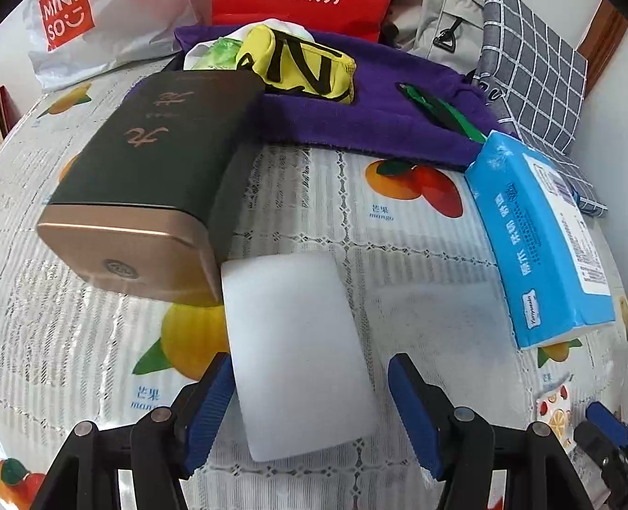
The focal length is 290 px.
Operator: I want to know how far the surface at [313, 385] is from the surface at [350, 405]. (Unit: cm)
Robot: Estimated: 1.6 centimetres.
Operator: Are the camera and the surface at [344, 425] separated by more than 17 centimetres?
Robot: No.
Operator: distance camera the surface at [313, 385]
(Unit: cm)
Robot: About 9.6 centimetres from the camera.
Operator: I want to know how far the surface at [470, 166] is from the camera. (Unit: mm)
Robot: Roughly 211 millimetres from the viewpoint.
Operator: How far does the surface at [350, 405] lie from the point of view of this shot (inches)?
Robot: 3.7 inches or so.
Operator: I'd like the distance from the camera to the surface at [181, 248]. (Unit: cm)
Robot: 8.6 centimetres.
